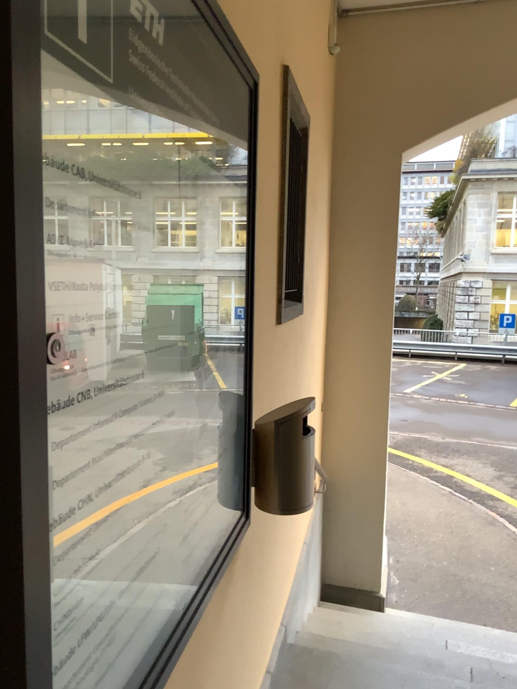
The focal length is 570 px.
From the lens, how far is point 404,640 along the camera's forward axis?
284cm

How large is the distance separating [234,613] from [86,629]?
102cm

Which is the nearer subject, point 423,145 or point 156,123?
point 156,123

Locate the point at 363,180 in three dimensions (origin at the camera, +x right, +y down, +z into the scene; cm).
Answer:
(73, -108, 393)

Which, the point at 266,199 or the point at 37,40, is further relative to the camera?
the point at 266,199

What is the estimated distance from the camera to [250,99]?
1.27 m

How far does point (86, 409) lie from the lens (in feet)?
2.20

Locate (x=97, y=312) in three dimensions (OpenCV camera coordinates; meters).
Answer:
(-0.19, -0.03, 0.69)

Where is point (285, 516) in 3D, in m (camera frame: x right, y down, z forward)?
(0.12, 0.74, 2.36)

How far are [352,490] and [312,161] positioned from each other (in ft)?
8.04

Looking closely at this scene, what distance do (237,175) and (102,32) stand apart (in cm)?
57

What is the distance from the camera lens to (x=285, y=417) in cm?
162

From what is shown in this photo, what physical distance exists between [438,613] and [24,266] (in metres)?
4.56

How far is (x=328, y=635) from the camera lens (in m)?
2.74

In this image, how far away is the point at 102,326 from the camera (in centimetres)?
71

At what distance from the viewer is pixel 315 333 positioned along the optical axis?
3.04 meters

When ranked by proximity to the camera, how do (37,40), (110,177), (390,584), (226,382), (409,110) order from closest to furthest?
(37,40) < (110,177) < (226,382) < (409,110) < (390,584)

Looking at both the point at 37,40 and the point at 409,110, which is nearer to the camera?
the point at 37,40

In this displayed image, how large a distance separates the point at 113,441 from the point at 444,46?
3844mm

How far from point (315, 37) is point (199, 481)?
7.98 ft

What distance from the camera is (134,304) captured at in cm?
80

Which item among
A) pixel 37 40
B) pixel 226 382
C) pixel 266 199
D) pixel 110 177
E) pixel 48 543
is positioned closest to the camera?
pixel 37 40

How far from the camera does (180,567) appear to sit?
1.02 meters
